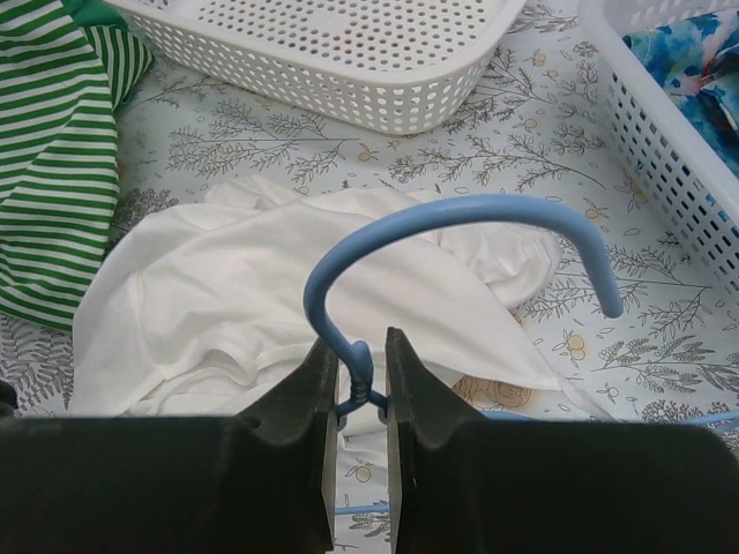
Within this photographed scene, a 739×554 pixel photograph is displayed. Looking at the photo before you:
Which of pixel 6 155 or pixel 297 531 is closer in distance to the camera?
pixel 297 531

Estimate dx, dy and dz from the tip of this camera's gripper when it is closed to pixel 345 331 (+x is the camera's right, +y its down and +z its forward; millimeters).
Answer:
(-14, 13, 147)

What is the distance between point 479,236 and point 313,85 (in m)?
0.165

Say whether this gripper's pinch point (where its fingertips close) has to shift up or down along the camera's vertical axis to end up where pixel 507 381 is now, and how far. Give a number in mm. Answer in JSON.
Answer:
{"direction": "down", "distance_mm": 39}

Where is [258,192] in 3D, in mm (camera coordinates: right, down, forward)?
(-87, -70, 354)

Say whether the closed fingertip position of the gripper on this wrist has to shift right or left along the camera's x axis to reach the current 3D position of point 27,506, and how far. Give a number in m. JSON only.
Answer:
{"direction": "left", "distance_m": 0.021}

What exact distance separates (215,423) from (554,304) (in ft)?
0.995

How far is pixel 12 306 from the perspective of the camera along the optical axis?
319 mm

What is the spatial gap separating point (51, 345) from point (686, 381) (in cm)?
44.2

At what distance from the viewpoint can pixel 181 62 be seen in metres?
0.412

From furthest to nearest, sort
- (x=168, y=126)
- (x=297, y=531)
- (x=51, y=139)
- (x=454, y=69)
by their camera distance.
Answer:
(x=168, y=126) → (x=51, y=139) → (x=454, y=69) → (x=297, y=531)

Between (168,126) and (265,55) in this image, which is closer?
(265,55)

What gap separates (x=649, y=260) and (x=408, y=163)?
0.187 metres

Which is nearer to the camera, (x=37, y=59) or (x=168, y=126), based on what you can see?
(x=37, y=59)

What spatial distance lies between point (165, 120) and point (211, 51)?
0.287 ft

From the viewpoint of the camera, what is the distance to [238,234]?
12.06 inches

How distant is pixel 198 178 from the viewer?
37.9 cm

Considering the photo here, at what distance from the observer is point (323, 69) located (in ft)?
0.948

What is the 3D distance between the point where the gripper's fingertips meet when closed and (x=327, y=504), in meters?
0.072

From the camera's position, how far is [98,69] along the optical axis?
0.314 metres

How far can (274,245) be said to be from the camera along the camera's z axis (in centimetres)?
30.4

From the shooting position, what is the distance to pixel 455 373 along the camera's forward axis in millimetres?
280

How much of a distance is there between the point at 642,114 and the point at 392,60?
21.4 cm

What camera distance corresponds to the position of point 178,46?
0.375m

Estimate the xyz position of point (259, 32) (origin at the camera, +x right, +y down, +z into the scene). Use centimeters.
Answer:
(-10.5, -23.6, 42.6)

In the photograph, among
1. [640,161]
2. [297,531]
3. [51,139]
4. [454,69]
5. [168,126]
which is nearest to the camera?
[297,531]

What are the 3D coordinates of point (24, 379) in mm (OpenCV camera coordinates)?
(-256, 72, 332)
